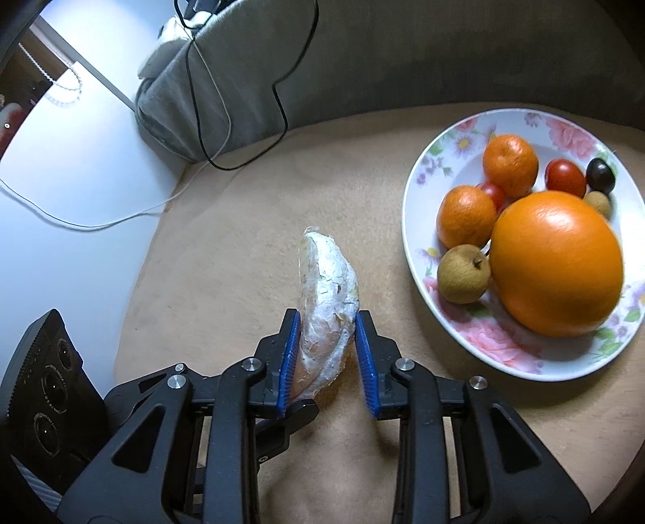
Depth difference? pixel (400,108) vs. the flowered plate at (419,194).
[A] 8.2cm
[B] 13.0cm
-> A
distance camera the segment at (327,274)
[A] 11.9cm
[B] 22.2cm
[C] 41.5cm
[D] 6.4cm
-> A
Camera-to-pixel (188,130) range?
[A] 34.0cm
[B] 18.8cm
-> A
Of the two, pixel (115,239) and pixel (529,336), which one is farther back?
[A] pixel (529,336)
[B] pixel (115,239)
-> B
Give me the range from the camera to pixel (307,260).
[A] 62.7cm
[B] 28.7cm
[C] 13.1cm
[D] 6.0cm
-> C
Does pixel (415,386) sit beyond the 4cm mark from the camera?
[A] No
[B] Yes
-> B
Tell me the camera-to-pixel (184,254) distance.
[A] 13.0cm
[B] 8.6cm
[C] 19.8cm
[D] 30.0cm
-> D
